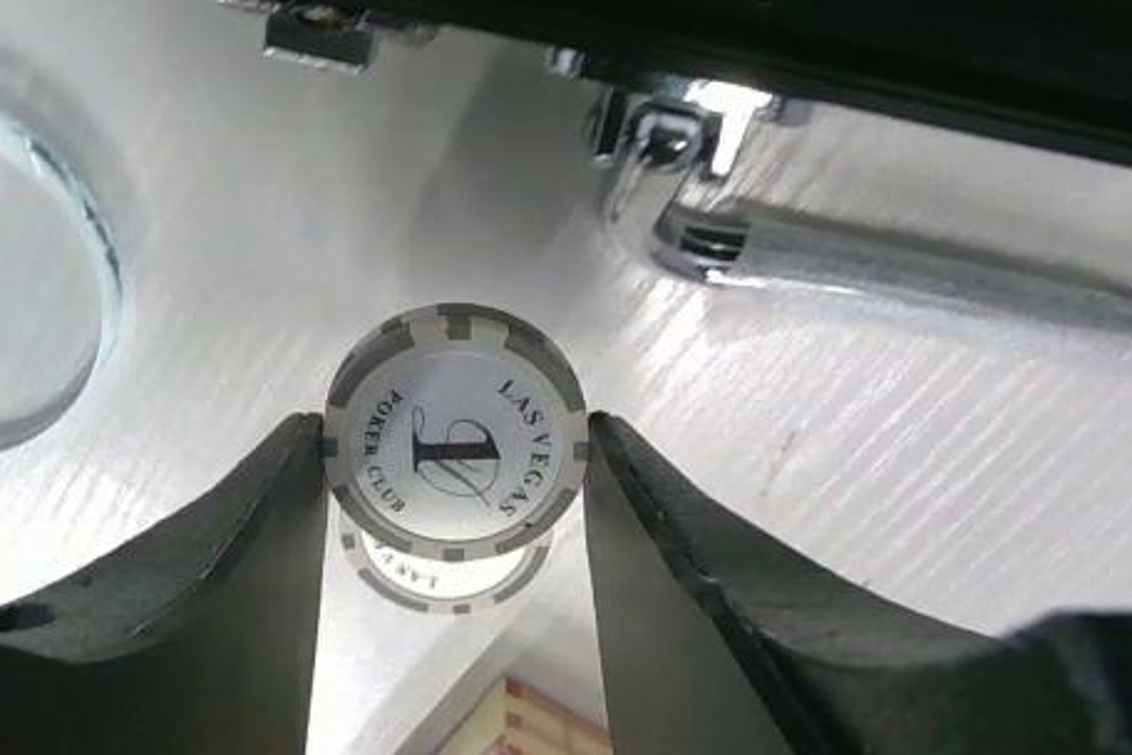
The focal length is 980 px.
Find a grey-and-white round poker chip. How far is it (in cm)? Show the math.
Location: (458, 408)
Opposite edges: (326, 433), (587, 433)
Span in the image = 587 - 326 = 261 px
Actual span ~ 3.7 cm
Distance = focal length * actual span / span in the image = 980 * 3.7 / 261 = 13.9 cm
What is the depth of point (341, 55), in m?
0.119
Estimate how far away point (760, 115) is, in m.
0.122
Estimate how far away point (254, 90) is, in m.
0.155
